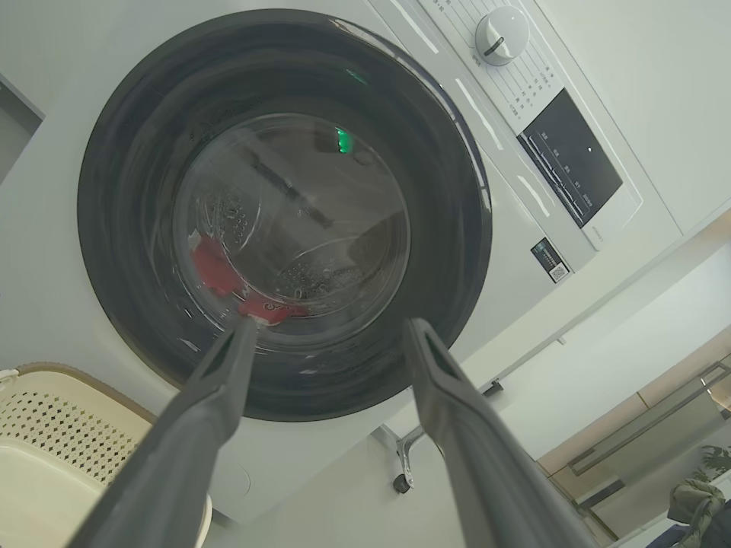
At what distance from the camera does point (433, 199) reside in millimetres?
458

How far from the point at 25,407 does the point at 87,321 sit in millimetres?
135

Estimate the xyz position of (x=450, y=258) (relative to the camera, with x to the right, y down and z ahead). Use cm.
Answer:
(10.5, -1.9, 47.4)

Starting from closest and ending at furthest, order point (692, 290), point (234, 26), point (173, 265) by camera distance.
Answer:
point (234, 26) → point (173, 265) → point (692, 290)

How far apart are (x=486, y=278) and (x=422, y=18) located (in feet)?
1.028

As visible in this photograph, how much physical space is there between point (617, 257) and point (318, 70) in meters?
1.121

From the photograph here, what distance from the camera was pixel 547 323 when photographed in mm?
1230

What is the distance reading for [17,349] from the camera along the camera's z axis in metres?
0.483

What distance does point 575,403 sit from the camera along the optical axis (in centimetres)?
328.9

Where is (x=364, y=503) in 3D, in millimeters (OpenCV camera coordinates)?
(-2, 647, 1013)

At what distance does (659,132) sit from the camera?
1.055 meters

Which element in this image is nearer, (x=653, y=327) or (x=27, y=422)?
(x=27, y=422)

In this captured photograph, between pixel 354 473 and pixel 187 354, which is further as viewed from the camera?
pixel 354 473

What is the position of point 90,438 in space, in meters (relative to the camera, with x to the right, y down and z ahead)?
(-0.397, 0.239, 0.489)

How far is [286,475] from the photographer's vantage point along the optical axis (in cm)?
60.0

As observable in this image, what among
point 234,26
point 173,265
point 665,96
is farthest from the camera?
point 665,96

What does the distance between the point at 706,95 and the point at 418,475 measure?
1.494 metres

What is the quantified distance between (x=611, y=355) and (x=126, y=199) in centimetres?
367.2

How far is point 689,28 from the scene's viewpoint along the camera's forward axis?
966 millimetres

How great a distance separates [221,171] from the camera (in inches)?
18.28

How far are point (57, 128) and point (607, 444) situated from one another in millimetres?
4325

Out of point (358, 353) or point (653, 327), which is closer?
point (358, 353)

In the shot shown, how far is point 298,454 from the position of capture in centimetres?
58.5
